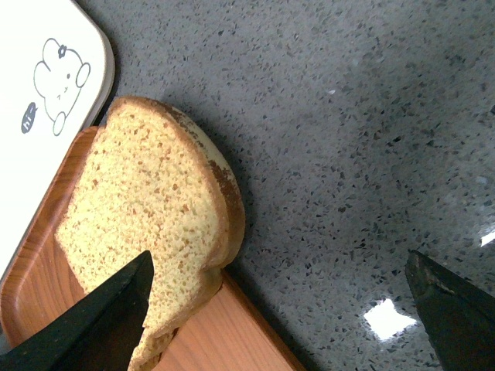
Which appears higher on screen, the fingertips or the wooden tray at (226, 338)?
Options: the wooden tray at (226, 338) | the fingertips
the fingertips
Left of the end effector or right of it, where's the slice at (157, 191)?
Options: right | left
left
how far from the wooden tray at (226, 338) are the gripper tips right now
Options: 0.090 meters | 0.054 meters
0.090 meters
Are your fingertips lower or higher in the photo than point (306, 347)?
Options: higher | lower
higher
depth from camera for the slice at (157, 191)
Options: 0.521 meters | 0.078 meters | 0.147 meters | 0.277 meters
0.147 meters
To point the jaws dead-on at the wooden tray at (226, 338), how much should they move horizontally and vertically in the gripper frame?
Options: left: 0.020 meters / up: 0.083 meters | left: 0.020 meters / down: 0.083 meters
left: 0.020 meters / down: 0.083 meters
